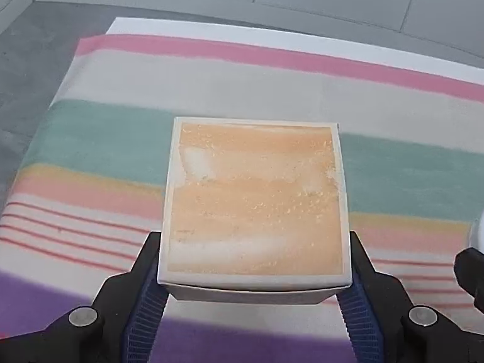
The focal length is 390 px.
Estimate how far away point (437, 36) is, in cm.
108.6
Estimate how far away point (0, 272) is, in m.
0.261
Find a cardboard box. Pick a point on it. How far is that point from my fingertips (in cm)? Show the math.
Where the fingertips would meet: pixel (247, 245), depth ≈ 13.1 cm
Cardboard box: pixel (257, 220), depth ≈ 9.9 cm
Forward = object depth - fingertip depth = 9.9 - 13.1 = -3.2 cm
Right of the fingertips ≈ 0.2 cm
Down from the fingertips ≈ -1.5 cm
Total distance = √(forward² + right² + down²) = √((-3.2)² + 0.2² + (-1.5)²) = 3.5 cm
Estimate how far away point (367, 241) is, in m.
0.302
